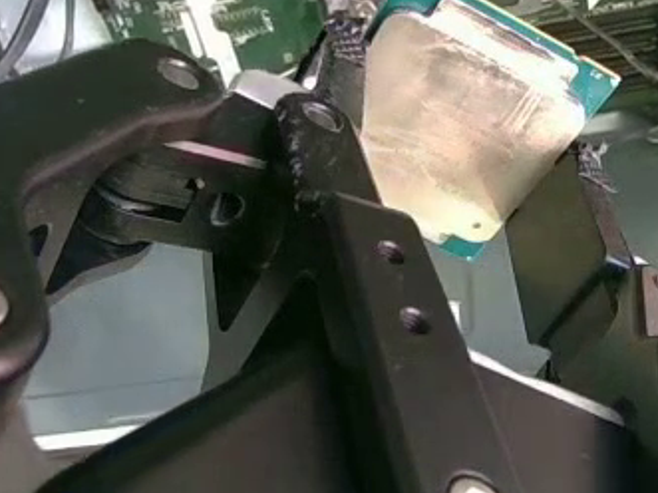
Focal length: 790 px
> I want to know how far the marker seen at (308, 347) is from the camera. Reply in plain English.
I can't tell, because I don't see any marker.
